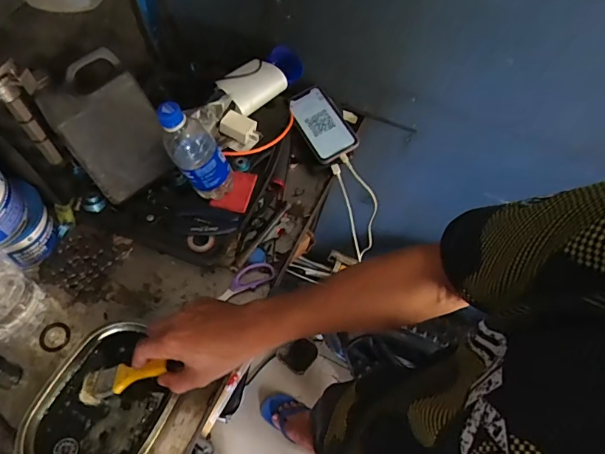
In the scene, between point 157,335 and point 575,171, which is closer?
point 157,335

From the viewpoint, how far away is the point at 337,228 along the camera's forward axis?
1176mm

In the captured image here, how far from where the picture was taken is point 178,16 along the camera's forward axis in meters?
0.811

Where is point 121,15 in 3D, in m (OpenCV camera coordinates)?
(-0.288, -0.335, 0.662)

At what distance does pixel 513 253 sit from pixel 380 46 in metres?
0.498

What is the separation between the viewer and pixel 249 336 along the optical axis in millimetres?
449

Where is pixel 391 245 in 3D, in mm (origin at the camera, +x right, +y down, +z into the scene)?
(206, 44, 1029)

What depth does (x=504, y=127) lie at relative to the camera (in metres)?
0.764

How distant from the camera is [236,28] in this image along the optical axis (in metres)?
0.827

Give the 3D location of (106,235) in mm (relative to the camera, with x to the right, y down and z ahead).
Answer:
(-309, 14, 654)

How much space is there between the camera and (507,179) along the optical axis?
81.5 centimetres

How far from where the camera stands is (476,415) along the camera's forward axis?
0.277 metres

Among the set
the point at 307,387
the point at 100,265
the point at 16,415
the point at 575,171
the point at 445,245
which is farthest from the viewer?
the point at 307,387

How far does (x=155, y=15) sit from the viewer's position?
792 mm

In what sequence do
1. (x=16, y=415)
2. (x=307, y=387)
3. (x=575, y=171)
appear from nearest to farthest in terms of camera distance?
(x=16, y=415) < (x=575, y=171) < (x=307, y=387)

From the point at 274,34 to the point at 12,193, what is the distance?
20.57 inches

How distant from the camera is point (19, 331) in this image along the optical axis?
1.805 feet

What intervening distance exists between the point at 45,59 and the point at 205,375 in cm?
47.5

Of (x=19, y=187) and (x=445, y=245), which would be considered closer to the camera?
(x=445, y=245)

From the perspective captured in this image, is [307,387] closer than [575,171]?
No

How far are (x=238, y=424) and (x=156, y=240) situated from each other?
34.28 inches

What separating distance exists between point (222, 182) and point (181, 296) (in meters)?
0.180

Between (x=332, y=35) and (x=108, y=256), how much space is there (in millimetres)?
523
